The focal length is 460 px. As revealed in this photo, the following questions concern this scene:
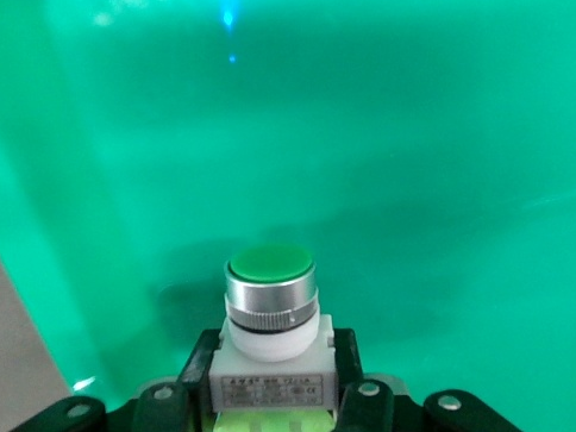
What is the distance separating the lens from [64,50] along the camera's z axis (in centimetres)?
13.6

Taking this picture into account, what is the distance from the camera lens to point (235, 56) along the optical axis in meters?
0.140

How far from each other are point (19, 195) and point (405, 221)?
12.5 cm

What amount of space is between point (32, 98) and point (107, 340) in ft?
0.269

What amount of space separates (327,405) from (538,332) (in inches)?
4.71

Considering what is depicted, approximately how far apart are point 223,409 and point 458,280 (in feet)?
0.343

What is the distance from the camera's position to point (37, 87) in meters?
0.134

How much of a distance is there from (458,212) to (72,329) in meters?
0.139

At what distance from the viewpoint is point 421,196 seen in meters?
0.165

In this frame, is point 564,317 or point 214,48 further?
point 564,317

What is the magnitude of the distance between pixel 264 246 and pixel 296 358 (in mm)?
36

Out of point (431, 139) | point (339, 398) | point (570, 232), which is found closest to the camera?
point (339, 398)

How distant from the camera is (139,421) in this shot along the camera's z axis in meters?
0.106

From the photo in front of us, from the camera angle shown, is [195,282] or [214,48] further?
[195,282]

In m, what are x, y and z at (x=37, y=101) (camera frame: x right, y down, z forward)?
(-0.072, -0.033, 0.134)

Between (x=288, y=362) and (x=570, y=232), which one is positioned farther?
(x=570, y=232)

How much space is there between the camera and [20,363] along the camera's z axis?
0.186 m

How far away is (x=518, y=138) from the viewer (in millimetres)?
158

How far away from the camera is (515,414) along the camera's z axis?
0.725 ft

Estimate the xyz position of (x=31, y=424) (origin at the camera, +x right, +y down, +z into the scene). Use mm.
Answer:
(-58, 47, 109)

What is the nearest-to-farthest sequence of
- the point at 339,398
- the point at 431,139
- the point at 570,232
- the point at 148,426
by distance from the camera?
the point at 148,426 → the point at 339,398 → the point at 431,139 → the point at 570,232

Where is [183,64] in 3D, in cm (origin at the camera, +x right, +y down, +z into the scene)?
(-3.1, -4.6, 14.0)

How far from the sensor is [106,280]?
0.161 m
